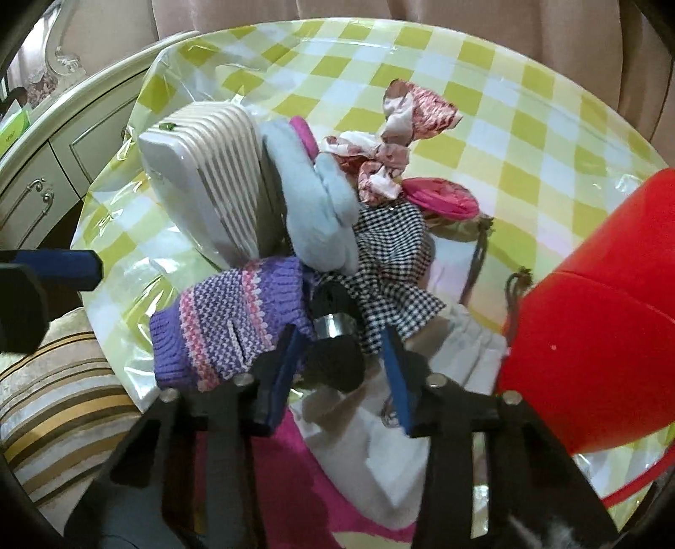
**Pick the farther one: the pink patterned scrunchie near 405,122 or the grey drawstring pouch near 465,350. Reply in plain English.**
Looking at the pink patterned scrunchie near 405,122 and the grey drawstring pouch near 465,350, the one further back is the pink patterned scrunchie.

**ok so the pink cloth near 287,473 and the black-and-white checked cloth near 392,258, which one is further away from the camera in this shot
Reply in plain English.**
Of the pink cloth near 287,473 and the black-and-white checked cloth near 392,258, the camera is farther from the black-and-white checked cloth.

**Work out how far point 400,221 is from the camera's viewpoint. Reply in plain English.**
The estimated depth of point 400,221 from the camera is 184 mm.

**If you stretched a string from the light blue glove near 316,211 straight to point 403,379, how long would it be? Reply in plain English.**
The distance separating the light blue glove near 316,211 and point 403,379 is roughly 72 mm.

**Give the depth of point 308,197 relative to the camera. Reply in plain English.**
The camera sees point 308,197 at a depth of 105 mm.

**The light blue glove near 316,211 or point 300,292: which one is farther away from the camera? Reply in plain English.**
Between point 300,292 and the light blue glove near 316,211, the one that lies farther from the camera is point 300,292.

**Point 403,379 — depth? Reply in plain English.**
The distance between the lens and point 403,379 is 81 mm.

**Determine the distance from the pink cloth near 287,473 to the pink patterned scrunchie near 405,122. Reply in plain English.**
The straight-line distance between the pink cloth near 287,473 and the pink patterned scrunchie near 405,122 is 226 mm.

